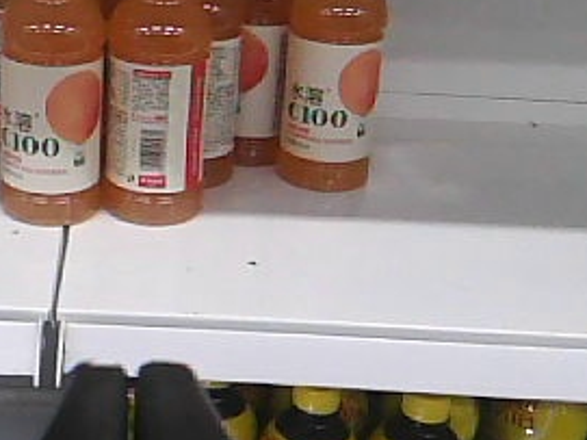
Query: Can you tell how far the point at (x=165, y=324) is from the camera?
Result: 57.1 centimeters.
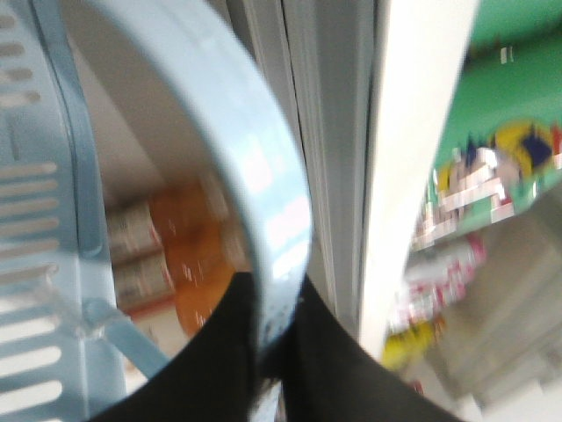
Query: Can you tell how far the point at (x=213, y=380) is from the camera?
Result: 6.8 centimeters.
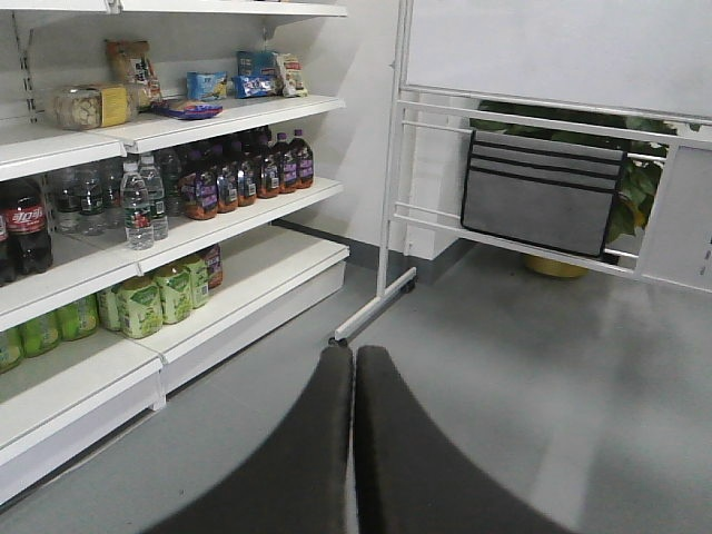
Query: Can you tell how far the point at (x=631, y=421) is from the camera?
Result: 153.9 centimeters.
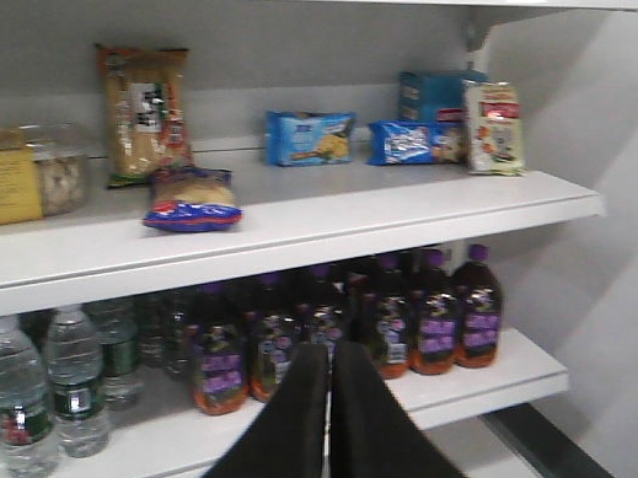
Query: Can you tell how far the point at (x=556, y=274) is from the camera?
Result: 127.1 centimeters.
